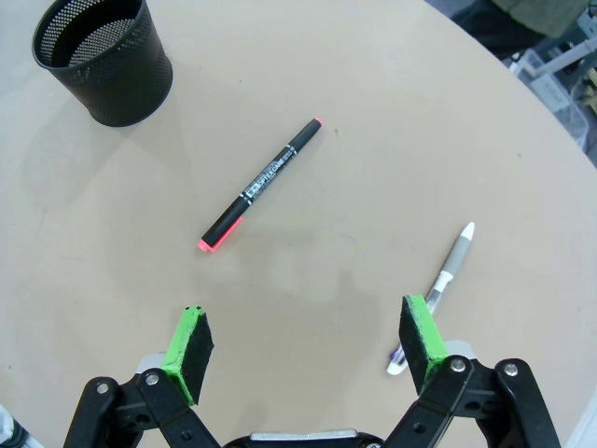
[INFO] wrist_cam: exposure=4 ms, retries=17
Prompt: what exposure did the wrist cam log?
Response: 4 ms

Prompt: Work out how far the spot at column 42, row 73 is from the camera's viewpoint. Answer in cm. Answer in JSON.
Response: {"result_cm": 23.0}

Prompt: Is the white-grey pen at column 440, row 280 nearer the camera than the spot at column 573, row 78, or is it the reverse? Answer in JSON.
Response: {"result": "white-grey pen at column 440, row 280"}

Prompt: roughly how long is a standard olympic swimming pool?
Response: An Olympic pool is 50 metres long.

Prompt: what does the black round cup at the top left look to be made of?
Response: Black metal mesh

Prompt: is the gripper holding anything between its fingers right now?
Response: No, nothing held

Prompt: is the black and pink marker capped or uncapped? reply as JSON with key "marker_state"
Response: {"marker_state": "capped"}

Prompt: The spot at column 500, row 385 is how far from the spot at column 42, row 73 (cm)? Answer in JSON.
Response: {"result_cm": 39.1}

Prompt: how far is the white-grey pen at column 440, row 280 from the spot at column 370, row 428 in real life
Answer in cm. Answer in JSON.
Response: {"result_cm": 13.6}

